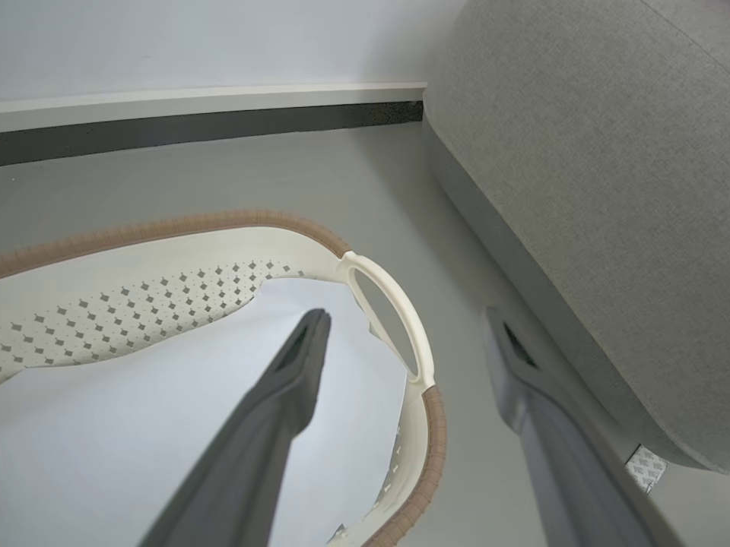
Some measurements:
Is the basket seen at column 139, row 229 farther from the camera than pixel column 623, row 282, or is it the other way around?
That's pixel column 623, row 282.
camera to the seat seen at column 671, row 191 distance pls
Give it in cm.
I'd estimate 27.3 centimeters.
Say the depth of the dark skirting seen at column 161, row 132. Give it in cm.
47.6 centimeters or so.
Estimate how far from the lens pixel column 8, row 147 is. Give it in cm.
Depth: 40.5 centimeters.
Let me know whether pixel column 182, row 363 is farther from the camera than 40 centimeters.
no
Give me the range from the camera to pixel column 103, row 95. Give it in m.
Depth: 0.414 meters.
